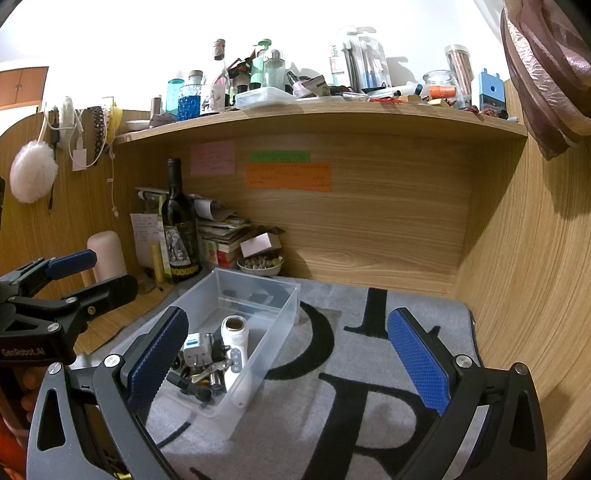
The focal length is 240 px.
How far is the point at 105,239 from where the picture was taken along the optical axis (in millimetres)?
383

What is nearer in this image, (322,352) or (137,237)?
(322,352)

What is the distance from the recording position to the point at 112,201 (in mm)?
440

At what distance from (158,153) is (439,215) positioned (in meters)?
0.727

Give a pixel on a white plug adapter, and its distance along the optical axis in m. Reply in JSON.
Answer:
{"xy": [196, 345], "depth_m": 0.263}

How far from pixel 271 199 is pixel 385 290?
1.094 feet

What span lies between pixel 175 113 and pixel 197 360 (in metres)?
0.481

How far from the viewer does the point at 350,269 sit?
1.814 ft

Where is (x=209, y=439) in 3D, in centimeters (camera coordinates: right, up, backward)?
(-9.2, -21.9, -18.2)

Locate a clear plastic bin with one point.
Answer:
(277, 320)

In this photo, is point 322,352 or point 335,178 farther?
point 335,178

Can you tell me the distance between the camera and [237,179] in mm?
576

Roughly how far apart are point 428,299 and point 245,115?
465 millimetres

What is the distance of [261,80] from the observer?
39.3cm

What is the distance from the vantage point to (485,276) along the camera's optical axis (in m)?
0.319

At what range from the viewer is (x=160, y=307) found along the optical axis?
40.9cm

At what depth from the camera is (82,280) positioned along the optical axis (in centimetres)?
36.4

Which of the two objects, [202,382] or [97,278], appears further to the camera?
[97,278]

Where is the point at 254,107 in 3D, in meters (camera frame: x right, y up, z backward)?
(-0.055, 0.182, -0.291)
